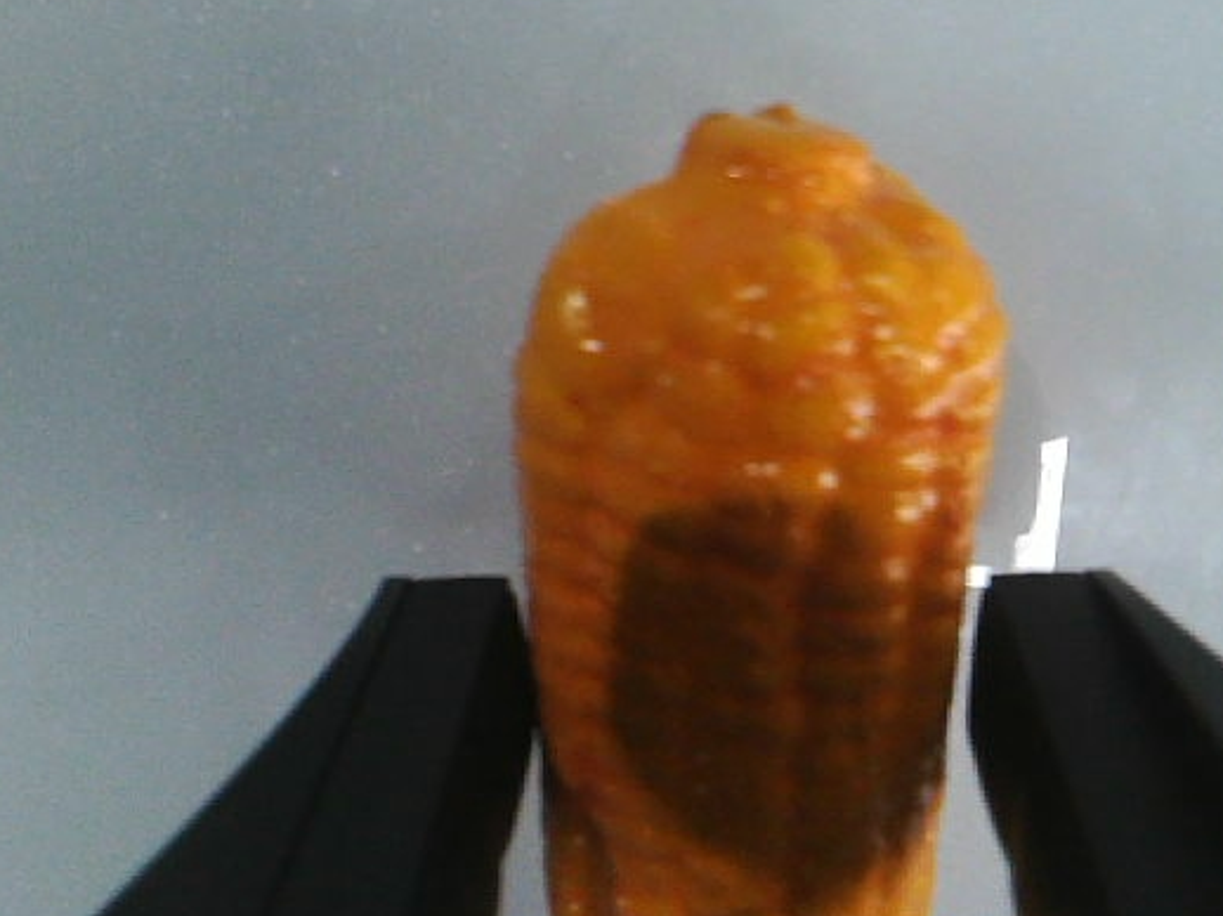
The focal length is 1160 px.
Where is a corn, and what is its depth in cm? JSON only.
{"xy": [759, 376], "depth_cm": 8.8}
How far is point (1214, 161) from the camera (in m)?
0.131
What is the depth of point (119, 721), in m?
0.148
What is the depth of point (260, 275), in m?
0.134
